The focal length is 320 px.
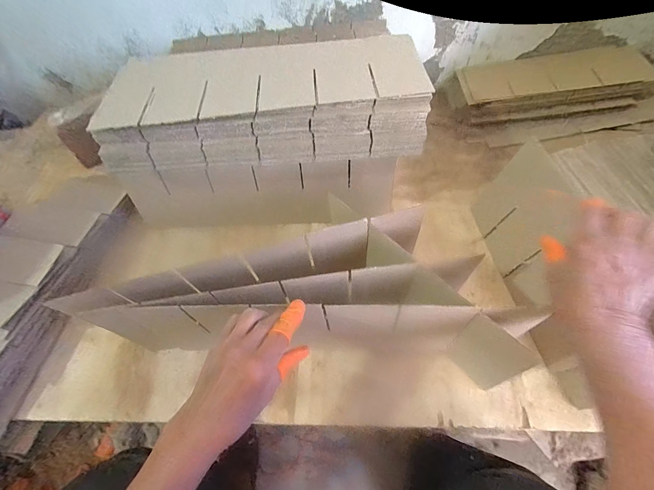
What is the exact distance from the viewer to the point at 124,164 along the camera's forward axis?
505 mm

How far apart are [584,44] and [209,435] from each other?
1003 millimetres

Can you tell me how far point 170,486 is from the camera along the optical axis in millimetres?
260

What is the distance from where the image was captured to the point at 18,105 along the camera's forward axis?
95.1cm

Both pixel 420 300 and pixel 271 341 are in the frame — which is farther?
pixel 420 300

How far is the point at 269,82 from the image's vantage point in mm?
477

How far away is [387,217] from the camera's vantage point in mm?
420

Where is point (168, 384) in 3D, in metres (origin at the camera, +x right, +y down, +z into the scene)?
(-0.252, 0.222, 0.502)

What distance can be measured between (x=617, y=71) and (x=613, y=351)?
704 mm

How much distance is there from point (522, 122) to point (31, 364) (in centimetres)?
105.5

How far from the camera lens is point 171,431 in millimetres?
286

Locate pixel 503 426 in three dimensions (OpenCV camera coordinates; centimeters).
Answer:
(24.3, 24.9, 43.4)

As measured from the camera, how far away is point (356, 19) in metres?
0.678

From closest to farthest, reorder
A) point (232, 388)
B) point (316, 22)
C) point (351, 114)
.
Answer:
point (232, 388) < point (351, 114) < point (316, 22)

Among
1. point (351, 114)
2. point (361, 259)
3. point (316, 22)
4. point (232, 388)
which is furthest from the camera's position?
point (316, 22)

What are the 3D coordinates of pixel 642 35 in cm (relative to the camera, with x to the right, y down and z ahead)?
(69.0, -45.8, 68.9)

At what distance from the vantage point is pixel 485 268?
564mm

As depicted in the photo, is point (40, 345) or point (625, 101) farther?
point (625, 101)

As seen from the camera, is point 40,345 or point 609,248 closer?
point 609,248

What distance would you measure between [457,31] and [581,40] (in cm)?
27.1

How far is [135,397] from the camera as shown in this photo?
489 millimetres

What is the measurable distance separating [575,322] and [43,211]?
36.79 inches

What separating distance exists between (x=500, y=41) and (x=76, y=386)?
1.066 m
